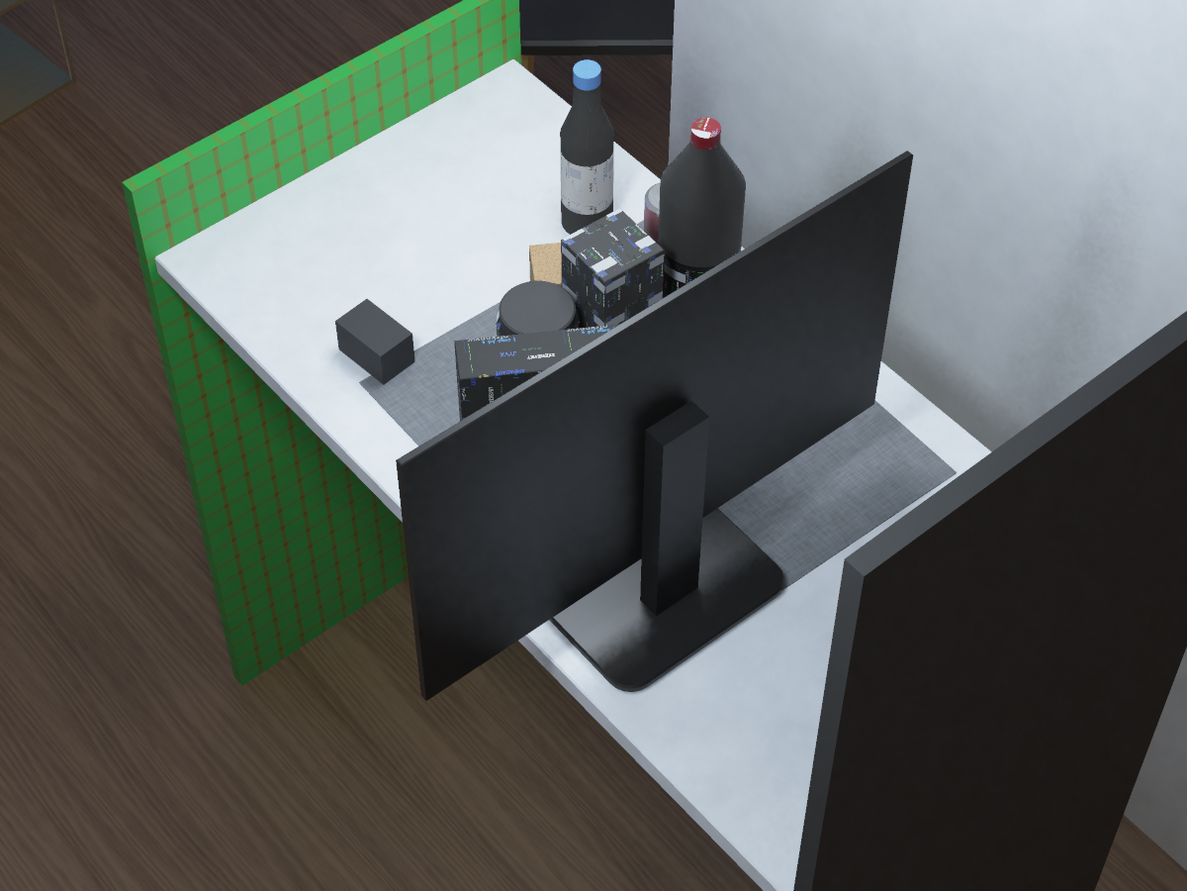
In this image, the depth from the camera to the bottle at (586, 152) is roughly 2.45 m.
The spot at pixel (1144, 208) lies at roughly 2.41 m from the camera.
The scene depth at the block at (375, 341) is 2.39 m.
